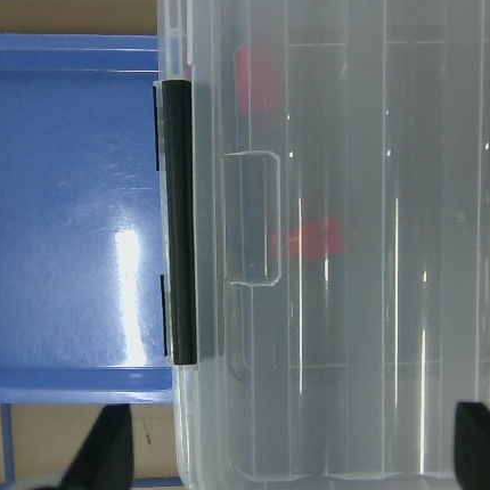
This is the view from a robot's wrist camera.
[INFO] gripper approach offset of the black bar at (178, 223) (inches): 6.7
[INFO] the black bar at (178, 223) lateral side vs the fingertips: left
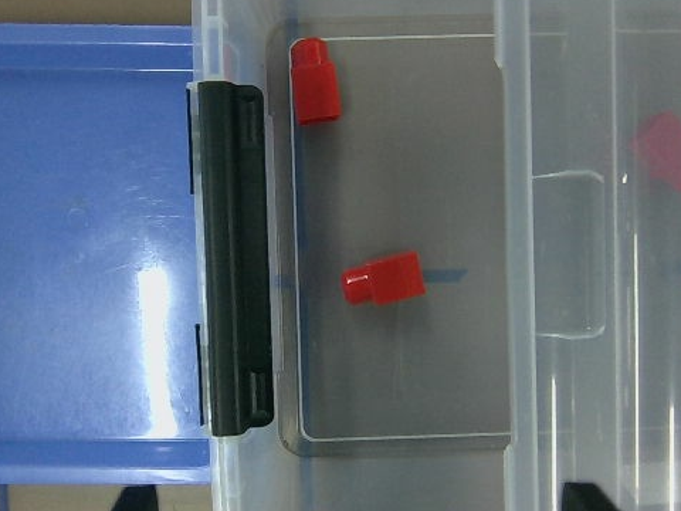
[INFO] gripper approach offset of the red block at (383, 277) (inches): 12.2
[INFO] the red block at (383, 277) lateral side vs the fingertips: right
